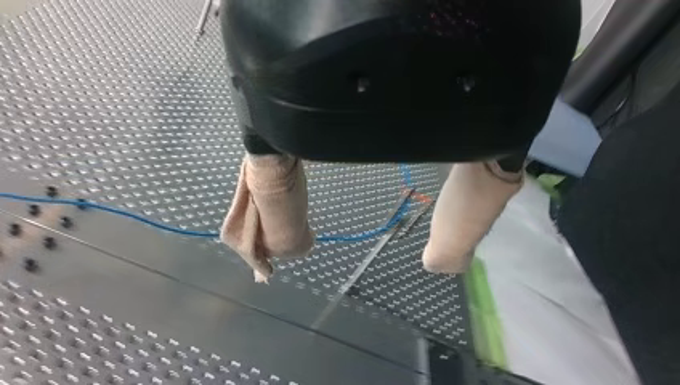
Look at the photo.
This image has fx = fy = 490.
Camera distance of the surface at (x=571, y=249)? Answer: About 41.8 inches.
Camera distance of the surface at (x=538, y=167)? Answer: About 49.1 inches.
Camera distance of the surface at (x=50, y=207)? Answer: About 18.8 inches.
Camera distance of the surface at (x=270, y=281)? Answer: About 21.5 inches.
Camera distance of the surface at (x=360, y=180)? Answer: About 31.4 inches.
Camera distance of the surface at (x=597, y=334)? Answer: About 32.3 inches.
